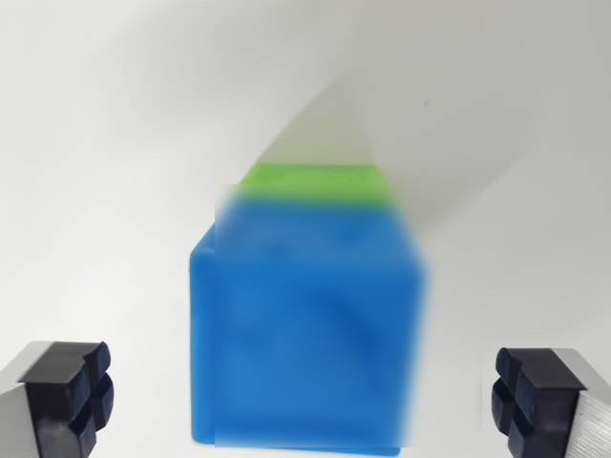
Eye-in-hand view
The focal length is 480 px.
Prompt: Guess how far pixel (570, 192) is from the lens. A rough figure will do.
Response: 21 cm

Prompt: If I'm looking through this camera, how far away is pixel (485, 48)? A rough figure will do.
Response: 19 cm

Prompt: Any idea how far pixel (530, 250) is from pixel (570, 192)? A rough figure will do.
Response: 3 cm

